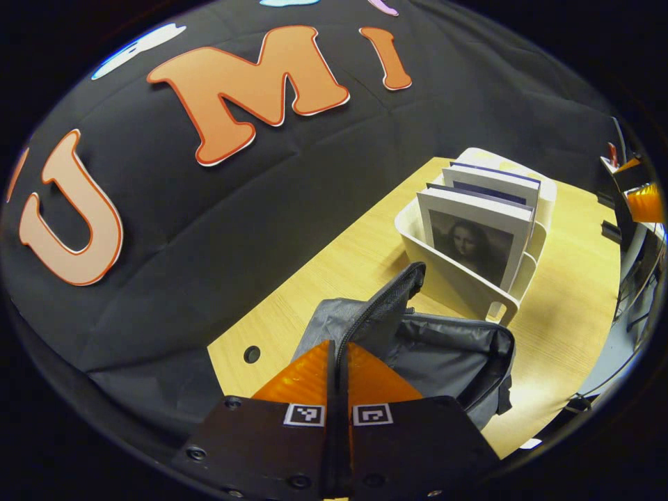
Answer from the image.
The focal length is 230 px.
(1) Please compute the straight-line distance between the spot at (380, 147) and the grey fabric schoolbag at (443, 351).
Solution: 616 mm
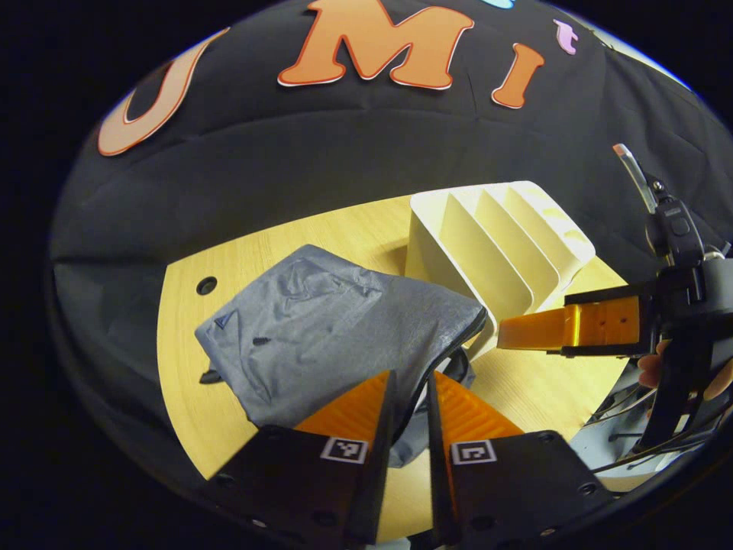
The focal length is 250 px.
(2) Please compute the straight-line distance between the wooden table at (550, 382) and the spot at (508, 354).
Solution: 112 mm
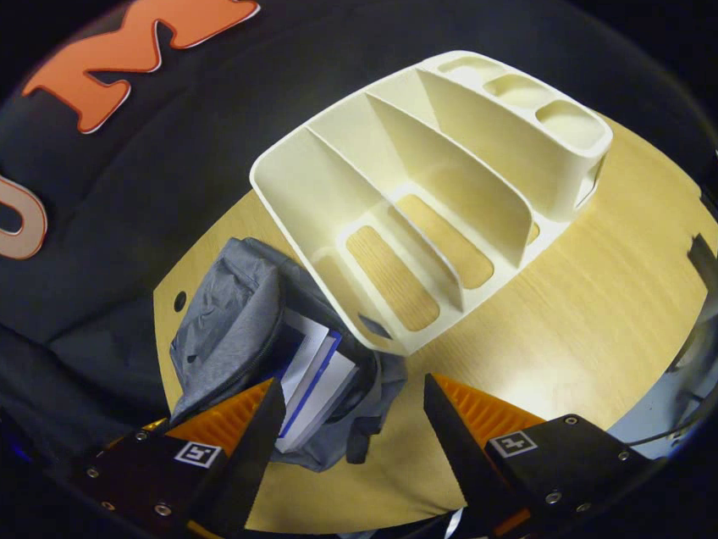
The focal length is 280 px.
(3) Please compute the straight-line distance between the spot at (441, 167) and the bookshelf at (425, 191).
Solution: 93 mm
